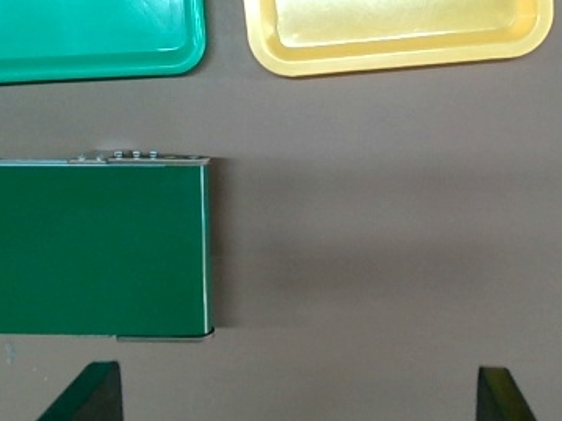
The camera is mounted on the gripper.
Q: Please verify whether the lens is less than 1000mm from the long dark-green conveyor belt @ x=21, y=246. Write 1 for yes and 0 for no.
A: 1
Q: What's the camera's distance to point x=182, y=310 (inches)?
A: 21.3in
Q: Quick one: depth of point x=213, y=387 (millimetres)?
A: 628mm
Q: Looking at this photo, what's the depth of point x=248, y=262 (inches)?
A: 23.3in
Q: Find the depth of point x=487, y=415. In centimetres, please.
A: 13.7cm
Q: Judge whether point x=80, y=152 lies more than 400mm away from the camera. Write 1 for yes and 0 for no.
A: 1
